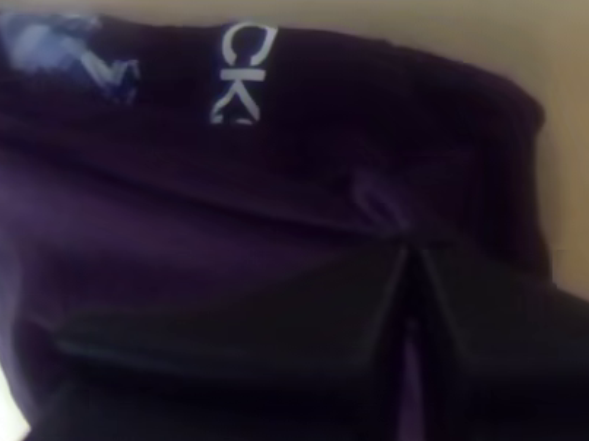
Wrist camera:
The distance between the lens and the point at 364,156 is 20.6 cm.
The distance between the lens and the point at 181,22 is 24.3 cm.
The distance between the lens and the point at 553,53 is 18.5 cm.
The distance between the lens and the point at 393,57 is 20.0 cm.
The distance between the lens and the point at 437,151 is 19.6 cm.
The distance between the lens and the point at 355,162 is 20.6 cm.
